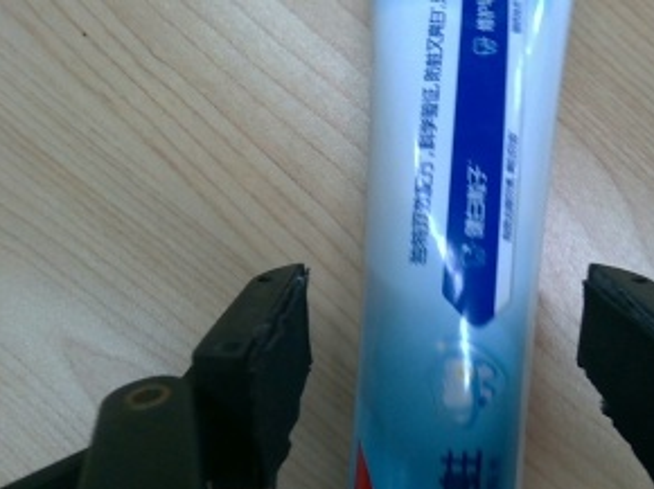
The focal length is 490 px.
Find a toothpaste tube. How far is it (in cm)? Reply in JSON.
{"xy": [467, 52], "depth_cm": 10.4}
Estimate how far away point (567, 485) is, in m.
0.128
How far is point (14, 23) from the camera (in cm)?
14.2
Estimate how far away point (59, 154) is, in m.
0.139
